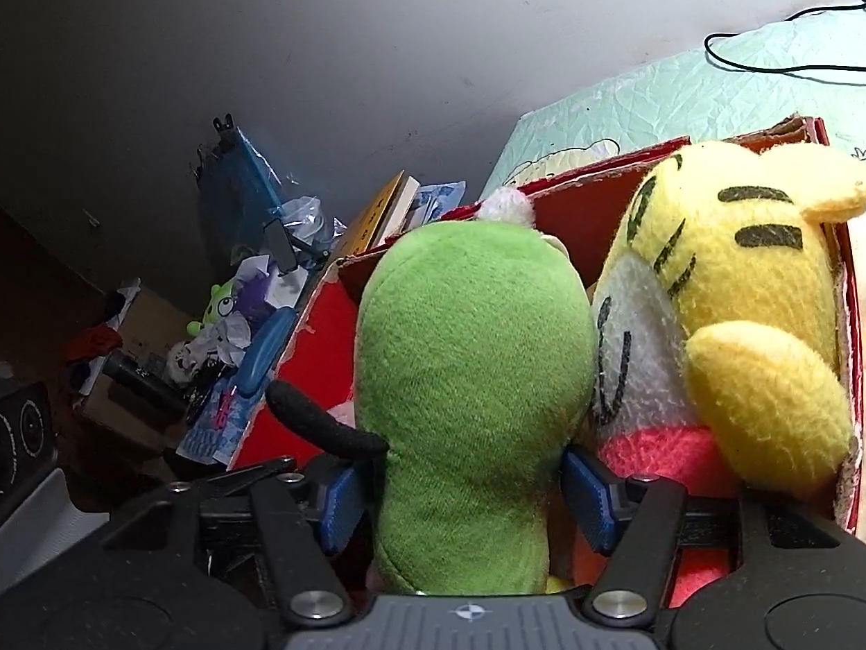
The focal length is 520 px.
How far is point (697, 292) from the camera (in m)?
0.103
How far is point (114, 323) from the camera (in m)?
1.009
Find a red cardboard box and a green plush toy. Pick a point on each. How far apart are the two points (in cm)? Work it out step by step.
Red cardboard box: pixel (847, 322), depth ≈ 9.7 cm
Green plush toy: pixel (476, 363), depth ≈ 11.2 cm
Gap across the image ≈ 8.6 cm
Depth gap = 11.2 - 9.7 = 1.5 cm
Straight-line distance = √(gap across the image² + depth gap²) = √(8.6² + 1.5²) = 8.7 cm
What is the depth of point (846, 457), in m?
0.082
